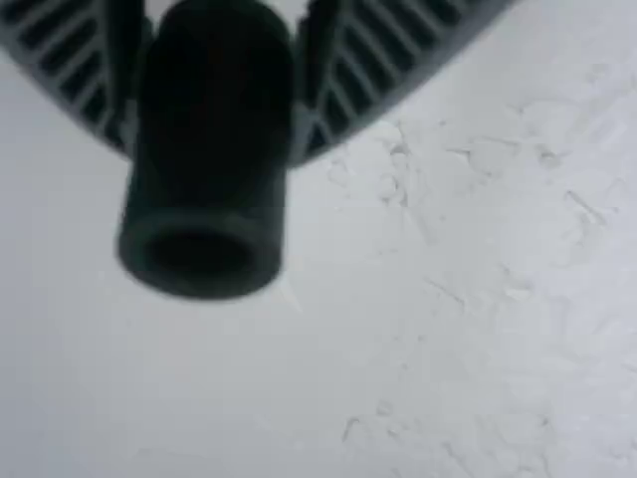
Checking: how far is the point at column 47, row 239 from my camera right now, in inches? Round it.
10 inches
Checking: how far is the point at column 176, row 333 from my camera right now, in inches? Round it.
10 inches
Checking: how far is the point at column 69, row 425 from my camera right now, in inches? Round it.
10 inches
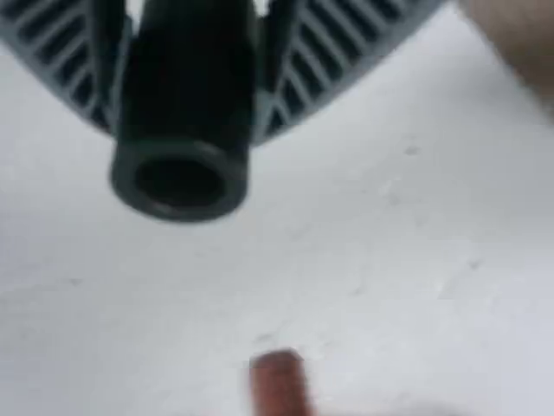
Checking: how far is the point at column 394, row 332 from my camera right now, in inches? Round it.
9 inches
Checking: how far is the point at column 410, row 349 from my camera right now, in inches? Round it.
9 inches
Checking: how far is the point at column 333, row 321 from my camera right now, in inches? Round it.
9 inches
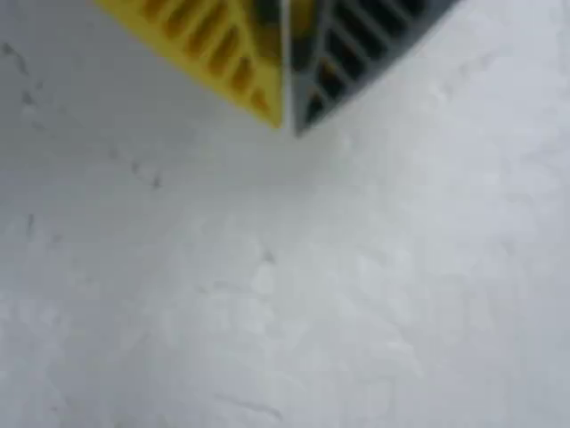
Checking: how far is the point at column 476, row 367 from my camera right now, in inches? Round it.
6 inches
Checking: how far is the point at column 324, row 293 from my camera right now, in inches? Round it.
6 inches
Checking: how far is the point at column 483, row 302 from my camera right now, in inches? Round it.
6 inches
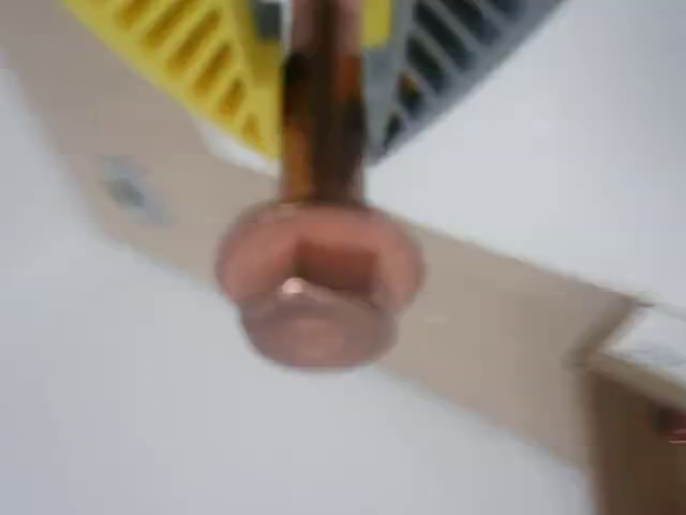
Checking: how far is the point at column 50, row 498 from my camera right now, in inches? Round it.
10 inches
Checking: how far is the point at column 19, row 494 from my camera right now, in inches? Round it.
10 inches
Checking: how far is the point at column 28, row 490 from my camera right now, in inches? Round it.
10 inches
